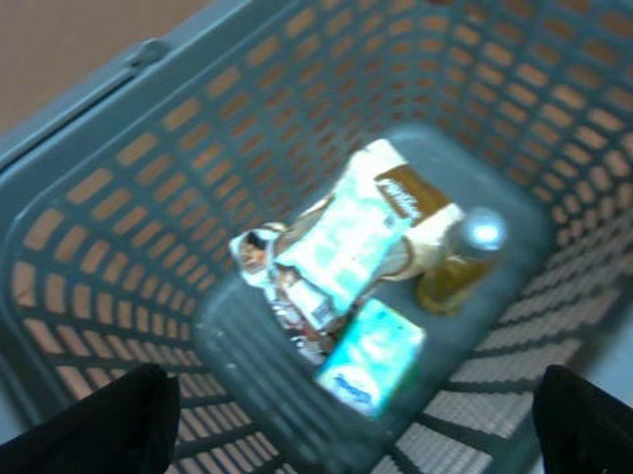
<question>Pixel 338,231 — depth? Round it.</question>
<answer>About 0.40 metres.</answer>
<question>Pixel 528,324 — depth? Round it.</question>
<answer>About 0.30 metres.</answer>
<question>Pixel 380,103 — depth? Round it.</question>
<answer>About 0.45 metres.</answer>
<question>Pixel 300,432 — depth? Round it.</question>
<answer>About 0.39 metres.</answer>
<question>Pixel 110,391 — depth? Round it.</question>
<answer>About 0.08 metres.</answer>
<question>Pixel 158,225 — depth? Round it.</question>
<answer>About 0.33 metres.</answer>
